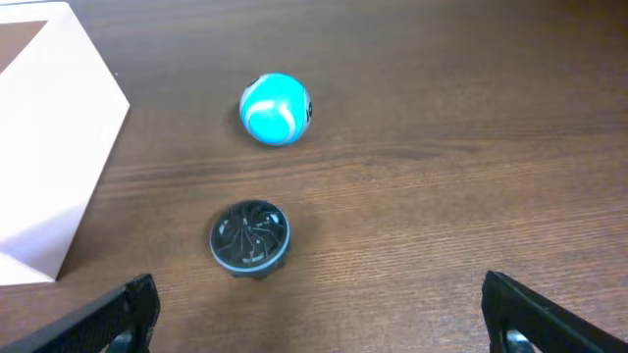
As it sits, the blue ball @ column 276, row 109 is 5.9 centimeters tall.
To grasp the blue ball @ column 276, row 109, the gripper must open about 5.7 centimeters.
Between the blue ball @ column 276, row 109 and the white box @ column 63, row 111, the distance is 16.6 centimeters.
